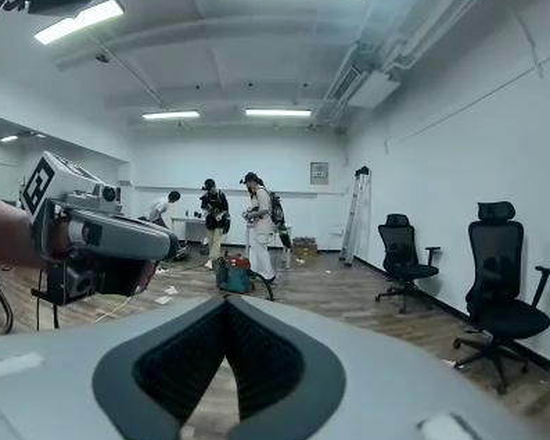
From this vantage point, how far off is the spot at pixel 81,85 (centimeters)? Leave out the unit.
242.0
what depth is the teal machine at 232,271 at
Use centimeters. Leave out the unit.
248.4
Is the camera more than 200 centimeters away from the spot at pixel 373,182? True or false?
True
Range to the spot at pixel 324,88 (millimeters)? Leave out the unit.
3617
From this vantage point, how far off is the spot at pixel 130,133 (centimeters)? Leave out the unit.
434.9
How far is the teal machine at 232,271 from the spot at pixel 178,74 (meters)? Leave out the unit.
3.434
